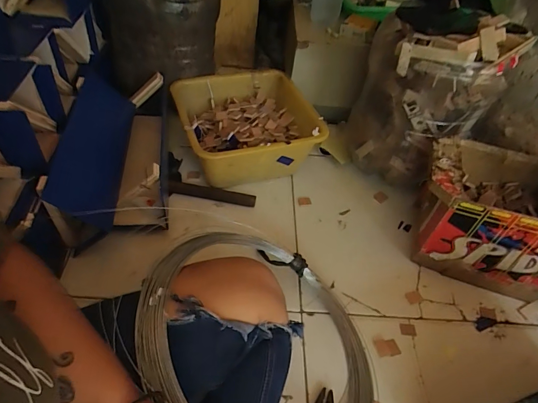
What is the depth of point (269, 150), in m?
0.73
